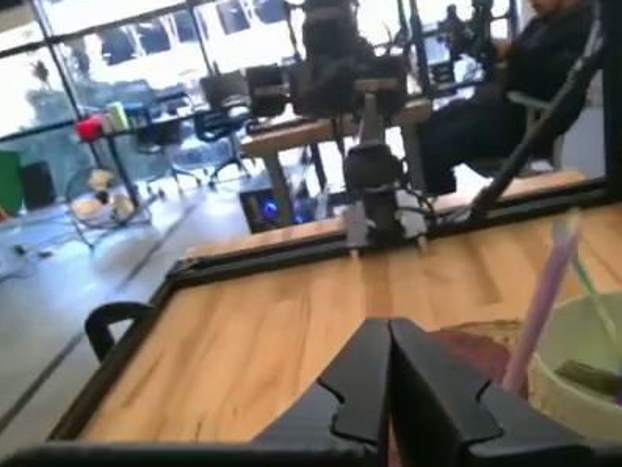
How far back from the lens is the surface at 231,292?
approximately 82 cm
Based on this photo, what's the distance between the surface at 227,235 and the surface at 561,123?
approximately 339 cm
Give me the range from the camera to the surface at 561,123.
approximately 72 cm
